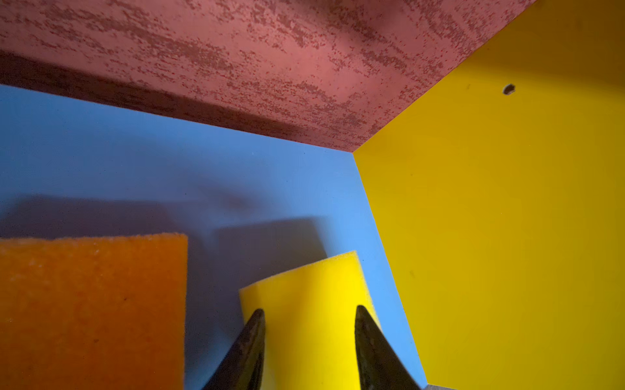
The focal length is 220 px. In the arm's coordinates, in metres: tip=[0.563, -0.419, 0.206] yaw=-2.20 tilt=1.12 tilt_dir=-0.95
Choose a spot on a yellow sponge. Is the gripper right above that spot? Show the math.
Yellow sponge: pixel (309, 299)
Spot straight below the gripper: (292, 322)
Offset right in the image ≈ 0.009 m
Offset up in the image ≈ 0.010 m
Image right, in the arm's axes = (cos(yaw), sin(yaw)) = (cos(-2.20), sin(-2.20)) = (-0.589, -0.808)
Image up, in the arm's axes = (-sin(yaw), cos(yaw)) = (0.808, -0.589)
Move = offset right · image right + offset up · image up = 0.009 · (-0.589, -0.808) + 0.010 · (0.808, -0.589) = (0.003, -0.013) m
New position = tip + move = (0.563, -0.419) + (0.003, -0.013) = (0.566, -0.432) m
Distance to move = √(0.003² + (-0.013)²) = 0.013 m
Lined up (within 0.02 m)? 0.013 < 0.02, so yes
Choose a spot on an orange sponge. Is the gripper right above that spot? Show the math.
Orange sponge: pixel (92, 295)
Spot straight below the gripper: (292, 322)
Offset right in the image ≈ -0.076 m
Offset up in the image ≈ 0.006 m
Image right, in the arm's axes = (cos(yaw), sin(yaw)) = (cos(-2.20), sin(-2.20)) = (-0.589, -0.808)
Image up, in the arm's axes = (-sin(yaw), cos(yaw)) = (0.808, -0.589)
Move = offset right · image right + offset up · image up = -0.076 · (-0.589, -0.808) + 0.006 · (0.808, -0.589) = (0.050, 0.058) m
New position = tip + move = (0.563, -0.419) + (0.050, 0.058) = (0.613, -0.361) m
Distance to move = √(0.050² + 0.058²) = 0.077 m
Lined up (within 0.02 m)? 0.077 ≥ 0.02, so no
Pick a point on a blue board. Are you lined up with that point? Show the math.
Blue board: pixel (105, 169)
Spot straight below the gripper: (292, 322)
Offset right in the image ≈ -0.095 m
Offset up in the image ≈ 0.061 m
Image right, in the arm's axes = (cos(yaw), sin(yaw)) = (cos(-2.20), sin(-2.20)) = (-0.589, -0.808)
Image up, in the arm's axes = (-sin(yaw), cos(yaw)) = (0.808, -0.589)
Move = offset right · image right + offset up · image up = -0.095 · (-0.589, -0.808) + 0.061 · (0.808, -0.589) = (0.105, 0.041) m
New position = tip + move = (0.563, -0.419) + (0.105, 0.041) = (0.668, -0.378) m
Distance to move = √(0.105² + 0.041²) = 0.113 m
Lined up (within 0.02 m)? 0.113 ≥ 0.02, so no
